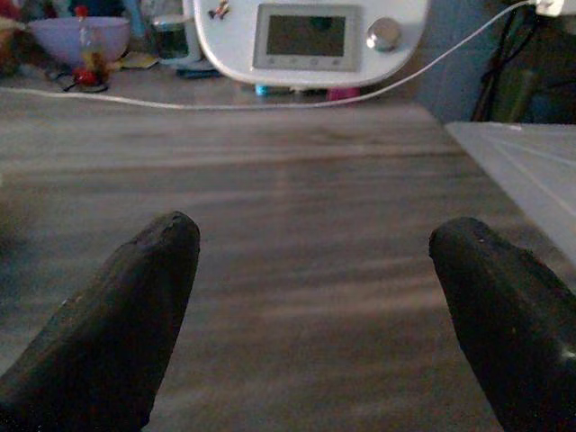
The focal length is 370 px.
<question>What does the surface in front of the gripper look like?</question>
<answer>A grey-brown, streaked wood-look tabletop</answer>
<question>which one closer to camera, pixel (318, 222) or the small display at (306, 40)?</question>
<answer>pixel (318, 222)</answer>
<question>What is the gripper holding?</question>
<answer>Nothing</answer>
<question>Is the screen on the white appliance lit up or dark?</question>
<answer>Dark</answer>
